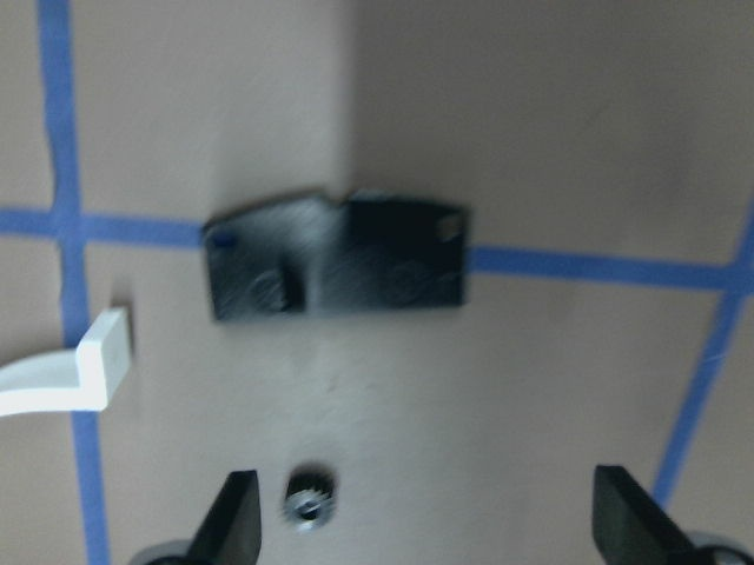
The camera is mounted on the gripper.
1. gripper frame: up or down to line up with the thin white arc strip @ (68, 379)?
Up
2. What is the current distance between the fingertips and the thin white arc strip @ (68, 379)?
Approx. 123 millimeters
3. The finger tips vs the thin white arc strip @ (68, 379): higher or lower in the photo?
Lower
